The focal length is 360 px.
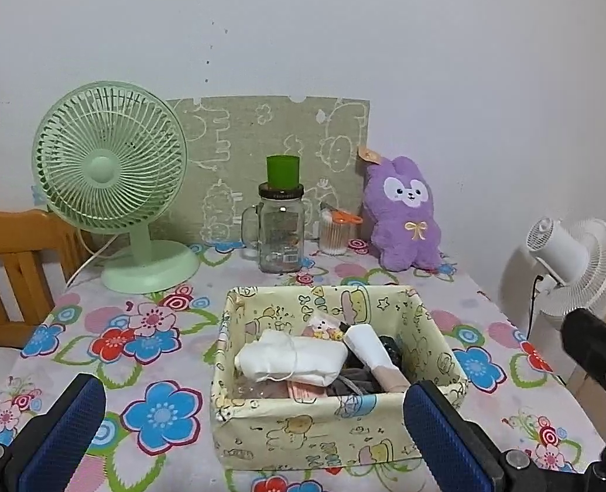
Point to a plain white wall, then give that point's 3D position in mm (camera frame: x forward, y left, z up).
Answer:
(248,11), at (535, 80, 416)

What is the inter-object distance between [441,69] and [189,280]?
2.070ft

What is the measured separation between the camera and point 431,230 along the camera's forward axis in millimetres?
617

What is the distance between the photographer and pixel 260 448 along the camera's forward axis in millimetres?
235

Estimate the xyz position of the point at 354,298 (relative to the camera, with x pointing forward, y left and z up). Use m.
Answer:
(0.364, -0.053, -0.052)

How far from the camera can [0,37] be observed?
16.89 inches

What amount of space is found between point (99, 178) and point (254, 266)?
303 millimetres

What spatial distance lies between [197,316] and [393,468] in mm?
318

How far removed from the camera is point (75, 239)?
1.945 ft

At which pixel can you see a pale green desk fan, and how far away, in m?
[110, 181], 0.396 m

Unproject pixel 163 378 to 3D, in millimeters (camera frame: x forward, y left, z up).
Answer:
(353, 150, -145)

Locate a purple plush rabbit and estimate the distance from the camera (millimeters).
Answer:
[403,216], 608 millimeters

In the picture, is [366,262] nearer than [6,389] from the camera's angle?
No

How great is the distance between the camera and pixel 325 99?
62.7 cm

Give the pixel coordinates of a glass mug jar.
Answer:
(280, 231)

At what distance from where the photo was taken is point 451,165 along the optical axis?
0.72 meters

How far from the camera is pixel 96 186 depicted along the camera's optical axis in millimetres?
392

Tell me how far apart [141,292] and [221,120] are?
0.33m

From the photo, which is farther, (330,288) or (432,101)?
(432,101)

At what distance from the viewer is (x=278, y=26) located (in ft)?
1.82

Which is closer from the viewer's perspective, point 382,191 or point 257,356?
point 257,356
